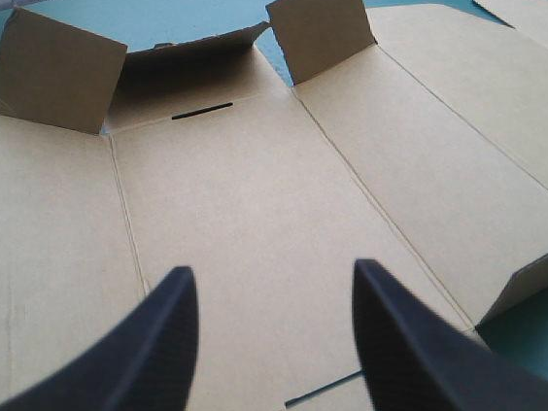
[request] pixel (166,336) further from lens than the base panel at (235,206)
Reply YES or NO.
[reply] NO
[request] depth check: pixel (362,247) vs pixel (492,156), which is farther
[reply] pixel (492,156)
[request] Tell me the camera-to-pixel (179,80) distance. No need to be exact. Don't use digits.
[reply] forty-eight centimetres
